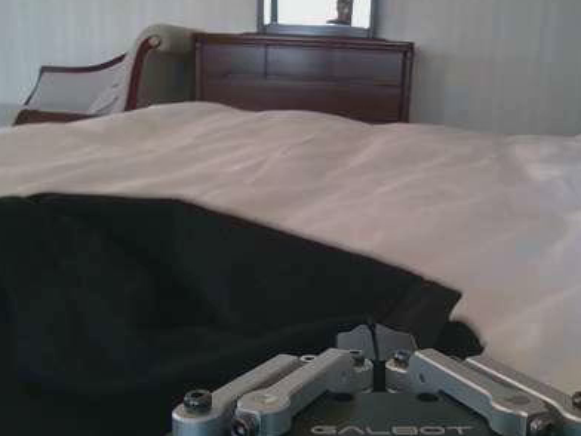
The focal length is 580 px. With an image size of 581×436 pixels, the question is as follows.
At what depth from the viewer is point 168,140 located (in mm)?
1086

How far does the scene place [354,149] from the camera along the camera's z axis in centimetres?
100.2

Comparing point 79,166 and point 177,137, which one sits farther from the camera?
point 177,137

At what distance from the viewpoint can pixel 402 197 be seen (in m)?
0.649

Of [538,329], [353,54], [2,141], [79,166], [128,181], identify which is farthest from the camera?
[353,54]

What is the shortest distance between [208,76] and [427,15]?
51.20 inches

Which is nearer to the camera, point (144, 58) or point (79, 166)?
point (79, 166)

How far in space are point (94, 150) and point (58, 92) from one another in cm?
313.5

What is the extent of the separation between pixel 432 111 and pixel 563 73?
77.8 centimetres

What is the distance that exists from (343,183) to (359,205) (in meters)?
0.121

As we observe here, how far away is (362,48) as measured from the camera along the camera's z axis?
2.923 meters

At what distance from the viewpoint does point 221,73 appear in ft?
10.258

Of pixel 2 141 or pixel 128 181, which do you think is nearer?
pixel 128 181

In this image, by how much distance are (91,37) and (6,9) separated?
58.6 cm

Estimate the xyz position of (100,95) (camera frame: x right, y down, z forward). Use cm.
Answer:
(-103.0, -66.8, 325.3)

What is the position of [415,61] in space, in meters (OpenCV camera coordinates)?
(0.738, -0.921, 3.352)

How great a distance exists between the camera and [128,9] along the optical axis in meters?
3.662

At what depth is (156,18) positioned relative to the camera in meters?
3.634

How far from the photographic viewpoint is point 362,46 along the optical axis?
2921 mm

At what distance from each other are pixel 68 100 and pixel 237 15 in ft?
3.831

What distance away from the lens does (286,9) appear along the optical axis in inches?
134.40

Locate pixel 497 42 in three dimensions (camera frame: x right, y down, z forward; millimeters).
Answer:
(1188, -1011, 3224)

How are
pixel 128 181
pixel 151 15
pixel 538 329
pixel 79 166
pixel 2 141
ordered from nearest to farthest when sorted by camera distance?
1. pixel 538 329
2. pixel 128 181
3. pixel 79 166
4. pixel 2 141
5. pixel 151 15
